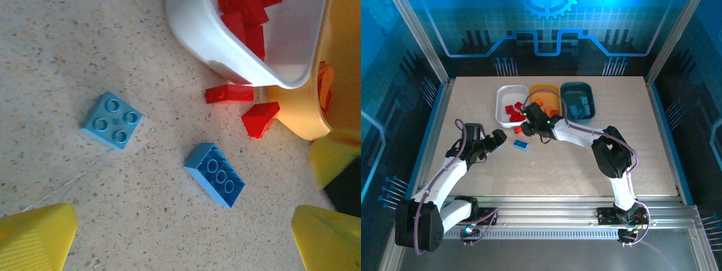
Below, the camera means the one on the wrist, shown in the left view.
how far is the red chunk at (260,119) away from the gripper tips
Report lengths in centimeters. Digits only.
18.0
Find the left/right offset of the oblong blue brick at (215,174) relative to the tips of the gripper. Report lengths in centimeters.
right by 3.0
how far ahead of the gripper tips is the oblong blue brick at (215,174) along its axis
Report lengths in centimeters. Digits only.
10.3
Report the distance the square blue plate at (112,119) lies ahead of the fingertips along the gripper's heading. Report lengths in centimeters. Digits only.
7.5
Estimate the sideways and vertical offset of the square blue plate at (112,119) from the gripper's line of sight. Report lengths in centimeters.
left by 5.1, up by 1.2
